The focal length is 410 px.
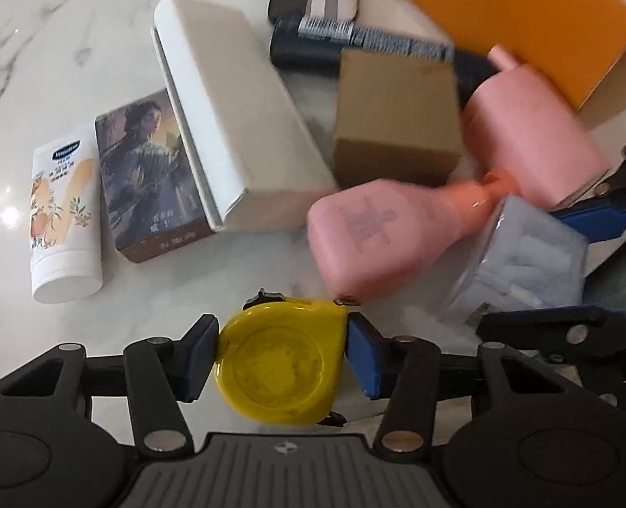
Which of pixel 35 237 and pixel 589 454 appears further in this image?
pixel 35 237

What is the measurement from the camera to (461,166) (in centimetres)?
21.5

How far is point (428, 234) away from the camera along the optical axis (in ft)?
0.53

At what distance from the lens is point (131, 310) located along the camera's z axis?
0.19m

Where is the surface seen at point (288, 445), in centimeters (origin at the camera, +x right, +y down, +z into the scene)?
(-0.4, 3.2, 6.2)

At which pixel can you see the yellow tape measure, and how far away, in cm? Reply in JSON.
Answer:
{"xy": [282, 362], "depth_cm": 15.0}

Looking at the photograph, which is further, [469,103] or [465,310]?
[469,103]

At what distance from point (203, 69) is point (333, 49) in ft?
0.25

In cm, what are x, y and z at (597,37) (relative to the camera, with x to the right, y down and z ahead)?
(13.8, -9.9, 13.6)

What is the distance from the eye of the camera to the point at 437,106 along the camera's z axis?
175 mm

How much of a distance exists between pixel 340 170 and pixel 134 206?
0.337 ft

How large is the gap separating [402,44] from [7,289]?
27.8 centimetres

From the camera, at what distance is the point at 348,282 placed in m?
0.16

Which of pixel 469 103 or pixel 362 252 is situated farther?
pixel 469 103

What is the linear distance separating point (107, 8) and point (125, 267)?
239 millimetres

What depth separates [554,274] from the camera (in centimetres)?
13.6

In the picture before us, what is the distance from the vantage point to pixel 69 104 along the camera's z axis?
9.26 inches

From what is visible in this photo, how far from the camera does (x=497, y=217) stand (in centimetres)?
15.3

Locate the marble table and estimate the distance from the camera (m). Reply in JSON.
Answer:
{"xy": [13, 28], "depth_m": 0.271}
